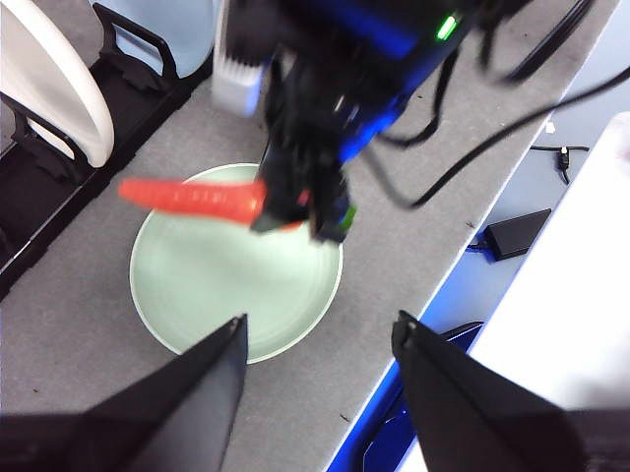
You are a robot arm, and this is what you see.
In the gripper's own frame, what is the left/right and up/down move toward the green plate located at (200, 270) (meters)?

left by 0.119 meters / down by 0.112 meters

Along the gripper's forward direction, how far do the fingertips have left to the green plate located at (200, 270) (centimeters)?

about 28.2 centimeters

